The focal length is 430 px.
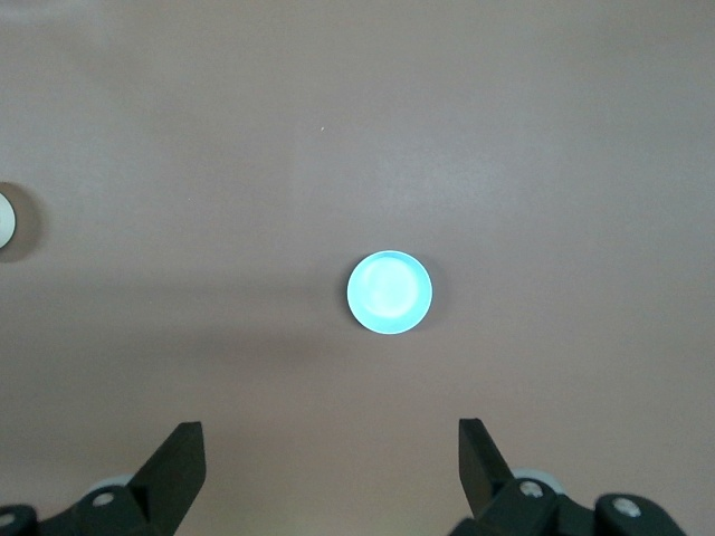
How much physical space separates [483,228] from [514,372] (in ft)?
0.76

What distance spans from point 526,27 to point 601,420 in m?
0.61

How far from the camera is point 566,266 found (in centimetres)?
65.5

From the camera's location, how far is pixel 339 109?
2.059 ft

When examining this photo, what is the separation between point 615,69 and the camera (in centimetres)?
61.9

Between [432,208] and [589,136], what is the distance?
0.825 feet

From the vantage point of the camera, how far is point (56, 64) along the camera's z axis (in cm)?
62.1

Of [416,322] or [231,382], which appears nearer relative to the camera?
[416,322]

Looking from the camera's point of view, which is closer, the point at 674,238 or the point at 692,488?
the point at 674,238

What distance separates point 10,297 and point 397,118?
65.3cm

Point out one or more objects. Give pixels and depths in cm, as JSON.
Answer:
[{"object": "blue bowl", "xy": [389, 293], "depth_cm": 65.4}]

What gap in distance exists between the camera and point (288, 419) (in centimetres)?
68.7

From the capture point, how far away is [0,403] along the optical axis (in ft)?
2.25

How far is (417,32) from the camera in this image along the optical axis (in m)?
0.61

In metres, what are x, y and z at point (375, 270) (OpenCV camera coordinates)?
(0.023, 0.002, 0.647)

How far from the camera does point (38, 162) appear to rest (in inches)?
25.12

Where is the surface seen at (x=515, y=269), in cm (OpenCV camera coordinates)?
(23.6, 0.0, 65.6)
